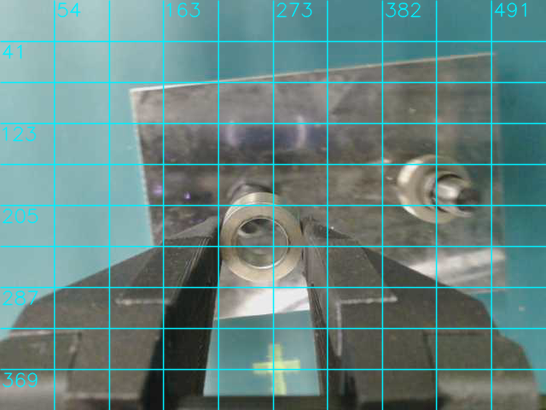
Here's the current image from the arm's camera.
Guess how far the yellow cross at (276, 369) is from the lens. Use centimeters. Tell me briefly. It's about 26.8 centimetres away.
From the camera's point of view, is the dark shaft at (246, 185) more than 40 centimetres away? nope
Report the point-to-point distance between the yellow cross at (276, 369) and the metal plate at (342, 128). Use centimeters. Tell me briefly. Around 12.0 centimetres.
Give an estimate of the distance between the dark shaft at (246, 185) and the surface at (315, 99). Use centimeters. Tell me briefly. Estimated: 4.5 centimetres.
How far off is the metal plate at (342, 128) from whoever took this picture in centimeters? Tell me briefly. Looks like 22.7 centimetres.
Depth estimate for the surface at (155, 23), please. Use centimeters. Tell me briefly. That's 24.7 centimetres.
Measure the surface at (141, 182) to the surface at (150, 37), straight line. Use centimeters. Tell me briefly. Straight line: 6.5 centimetres.
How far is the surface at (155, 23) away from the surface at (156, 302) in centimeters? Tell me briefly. Roughly 18.8 centimetres.
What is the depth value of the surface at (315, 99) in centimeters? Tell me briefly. Approximately 22.5 centimetres.
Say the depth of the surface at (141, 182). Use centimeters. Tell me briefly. That's 25.6 centimetres.
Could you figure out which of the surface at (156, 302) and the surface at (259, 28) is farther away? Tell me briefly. My answer is the surface at (259, 28).
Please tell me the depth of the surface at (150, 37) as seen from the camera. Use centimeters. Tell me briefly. Roughly 24.8 centimetres.
